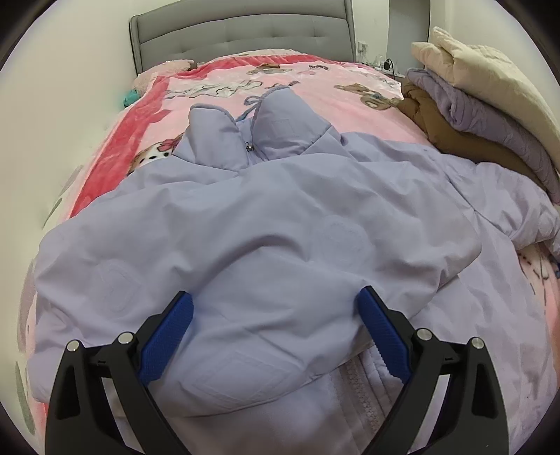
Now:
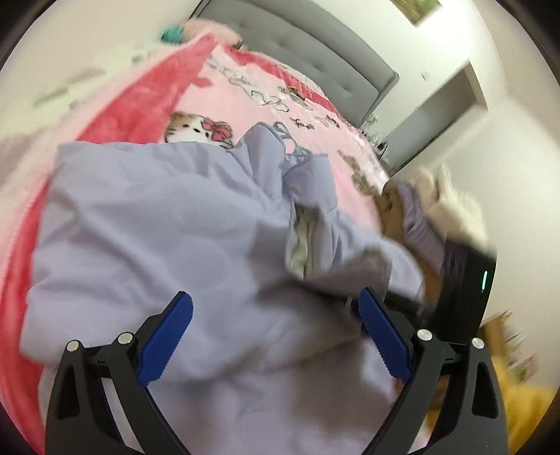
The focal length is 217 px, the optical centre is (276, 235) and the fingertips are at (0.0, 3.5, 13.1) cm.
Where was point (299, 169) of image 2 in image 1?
[257, 119]
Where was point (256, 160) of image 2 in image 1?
[194, 143]
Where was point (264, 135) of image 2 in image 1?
[195, 115]
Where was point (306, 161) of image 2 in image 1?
[259, 106]
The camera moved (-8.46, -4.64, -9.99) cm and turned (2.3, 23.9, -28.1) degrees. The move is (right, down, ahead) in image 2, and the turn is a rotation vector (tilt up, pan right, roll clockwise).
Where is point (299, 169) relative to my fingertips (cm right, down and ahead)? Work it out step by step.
Match in image 1: (257, 119)
Lens distortion: significant, but it mostly cancels in the depth
Without the rotation = (257, 119) rotated by (-2.3, -23.9, 28.1) degrees = (224, 105)
Parallax in x = 224 - 299 = -75 px
Pixels from centre = 224 - 276 = -52 px
Depth = (focal length * move right - pixels from centre * move ahead) / parallax = (217 * (-8.46) - (-52) * (-9.99)) / (-75) = (-1835.82 - 519.48) / (-75) = -2355.3 / (-75) = 31.4 cm
Right of the camera ~ 3.3 cm
Down from the camera ~ -9.9 cm
From the fingertips = (right, down, depth) - fingertips = (3.3, -9.9, 31.4) - (0.0, 3.5, 13.1) = (3.3, -13.4, 18.3) cm
If I closed now, would that point be between the fingertips? no
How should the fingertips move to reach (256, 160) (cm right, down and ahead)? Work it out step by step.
Match in image 1: (194, 143)
Lens distortion: significant, but it mostly cancels in the depth
Without the rotation = (194, 143) rotated by (-2.3, -23.9, 28.1) degrees = (143, 75)
Parallax in x = 143 - 256 = -113 px
Pixels from centre = 143 - 276 = -133 px
Depth = (focal length * move right - pixels from centre * move ahead) / parallax = (217 * (-8.46) - (-133) * (-9.99)) / (-113) = (-1835.82 - 1328.67) / (-113) = -3164.49 / (-113) = 28.0 cm
Right of the camera ~ -2.7 cm
Down from the camera ~ -10.3 cm
From the fingertips = (right, down, depth) - fingertips = (-2.7, -10.3, 28.0) - (0.0, 3.5, 13.1) = (-2.7, -13.8, 14.9) cm
If I closed now, would that point be between the fingertips? no
